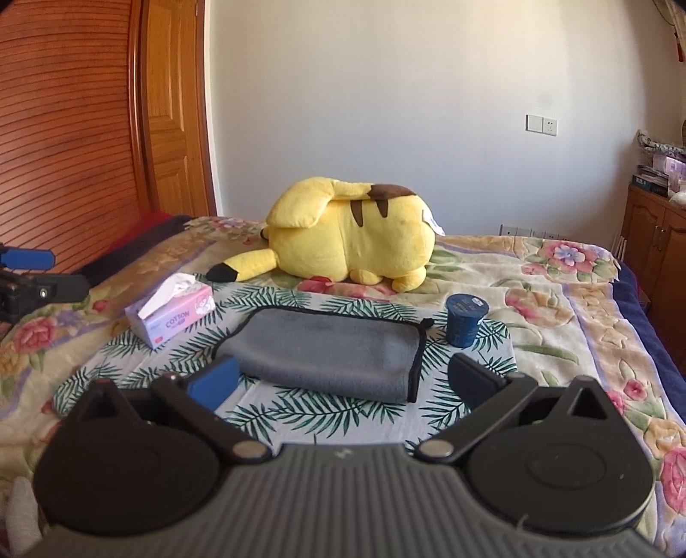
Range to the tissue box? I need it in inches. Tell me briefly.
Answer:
Estimated at 18.7in.
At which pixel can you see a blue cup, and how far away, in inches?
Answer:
(464, 320), 17.3in
